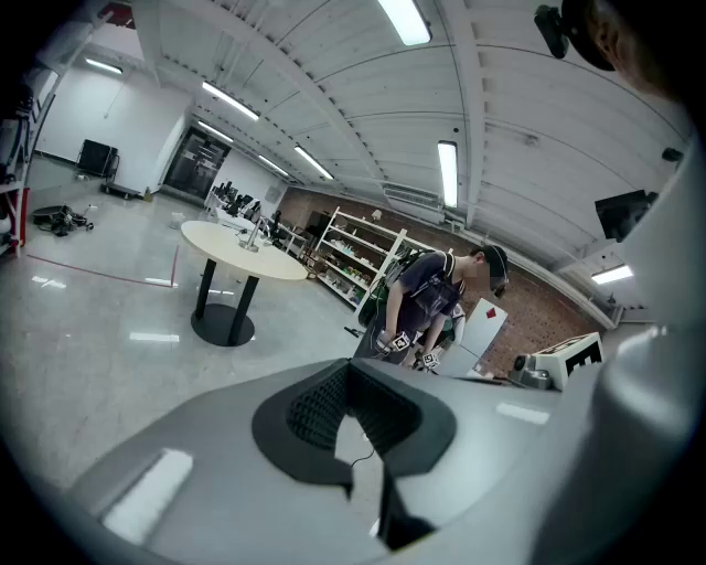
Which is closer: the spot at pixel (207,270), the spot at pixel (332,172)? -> The spot at pixel (207,270)
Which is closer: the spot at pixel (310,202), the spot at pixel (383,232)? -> The spot at pixel (383,232)
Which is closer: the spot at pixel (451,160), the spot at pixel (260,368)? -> The spot at pixel (260,368)
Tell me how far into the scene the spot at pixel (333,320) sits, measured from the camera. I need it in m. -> 2.60 metres
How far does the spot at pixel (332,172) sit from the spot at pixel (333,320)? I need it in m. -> 4.22 metres
